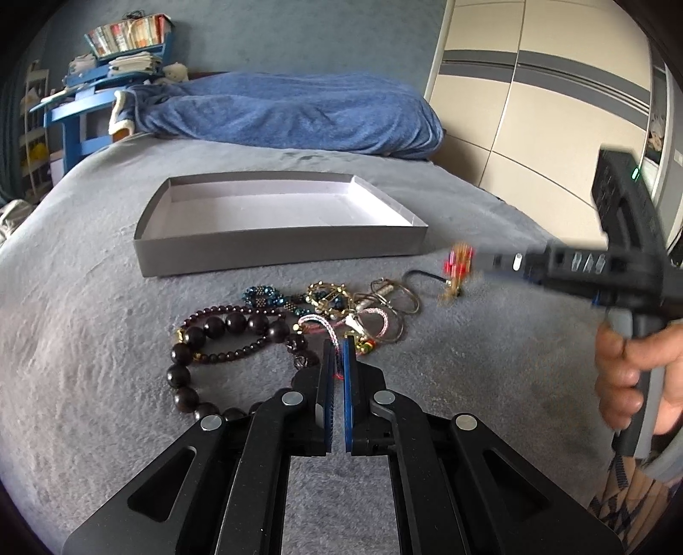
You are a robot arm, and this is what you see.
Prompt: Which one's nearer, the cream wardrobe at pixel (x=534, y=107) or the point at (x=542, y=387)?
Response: the point at (x=542, y=387)

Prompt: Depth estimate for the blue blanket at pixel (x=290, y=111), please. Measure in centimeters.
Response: 81.7 centimeters

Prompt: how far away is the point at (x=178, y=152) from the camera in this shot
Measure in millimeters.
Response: 550 millimeters

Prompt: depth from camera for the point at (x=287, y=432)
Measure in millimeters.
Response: 65 millimeters

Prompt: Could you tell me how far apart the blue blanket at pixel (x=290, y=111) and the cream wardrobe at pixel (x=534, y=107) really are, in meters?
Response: 1.269 meters

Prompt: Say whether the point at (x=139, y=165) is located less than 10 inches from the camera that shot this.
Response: no

